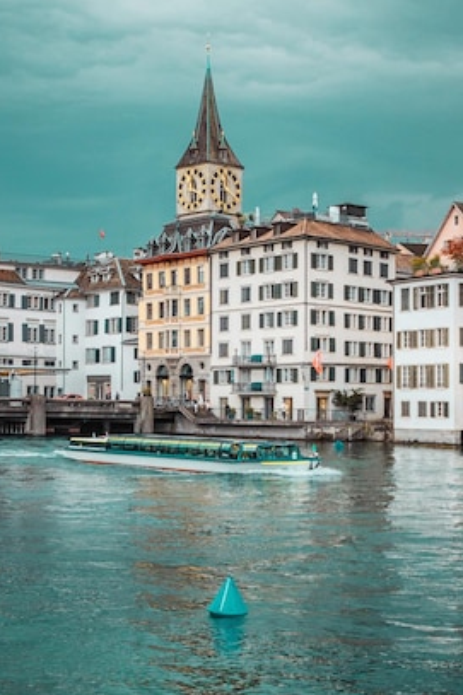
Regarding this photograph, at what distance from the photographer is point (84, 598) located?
22.4m

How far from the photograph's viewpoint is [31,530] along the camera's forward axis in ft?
111

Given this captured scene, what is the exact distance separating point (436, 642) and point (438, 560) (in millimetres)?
8868

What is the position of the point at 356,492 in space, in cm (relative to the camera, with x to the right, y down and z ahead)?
(452, 527, 4674)

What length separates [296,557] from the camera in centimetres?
2831

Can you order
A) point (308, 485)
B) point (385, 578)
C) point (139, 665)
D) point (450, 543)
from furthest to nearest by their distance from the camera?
point (308, 485) → point (450, 543) → point (385, 578) → point (139, 665)

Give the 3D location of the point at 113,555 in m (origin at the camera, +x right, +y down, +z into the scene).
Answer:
(-2.60, 4.60, 28.42)

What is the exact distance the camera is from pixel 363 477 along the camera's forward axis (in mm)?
55179

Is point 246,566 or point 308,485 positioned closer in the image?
point 246,566

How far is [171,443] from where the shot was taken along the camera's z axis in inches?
2582

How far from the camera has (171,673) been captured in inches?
659

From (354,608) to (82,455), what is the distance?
5120cm

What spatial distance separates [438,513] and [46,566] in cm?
1540

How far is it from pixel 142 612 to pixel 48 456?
175 ft

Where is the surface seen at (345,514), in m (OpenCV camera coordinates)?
(3.40, 4.98, 38.31)

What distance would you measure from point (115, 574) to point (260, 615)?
17.2ft

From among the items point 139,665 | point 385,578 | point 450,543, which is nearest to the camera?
point 139,665

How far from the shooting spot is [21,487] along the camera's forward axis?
4909 centimetres

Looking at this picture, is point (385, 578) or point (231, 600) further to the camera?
point (385, 578)

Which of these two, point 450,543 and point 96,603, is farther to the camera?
point 450,543

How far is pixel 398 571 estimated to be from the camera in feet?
85.1

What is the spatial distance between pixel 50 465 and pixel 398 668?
49.6 meters

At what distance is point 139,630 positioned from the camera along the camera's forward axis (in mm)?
19531
